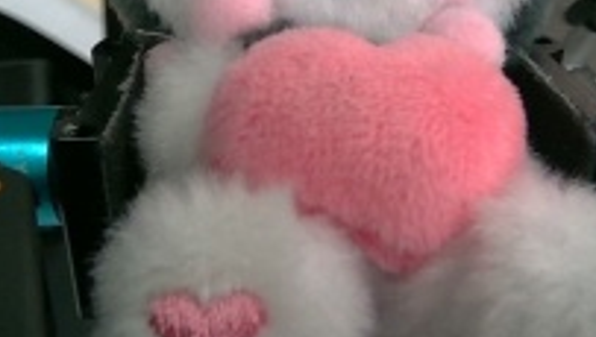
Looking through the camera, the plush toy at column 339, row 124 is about 68 mm away.
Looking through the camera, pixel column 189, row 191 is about 71 mm away.
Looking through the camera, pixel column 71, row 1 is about 388 mm away.
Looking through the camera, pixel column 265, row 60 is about 73 mm away.
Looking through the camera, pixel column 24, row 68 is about 324 mm away.
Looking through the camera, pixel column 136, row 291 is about 66 mm away.
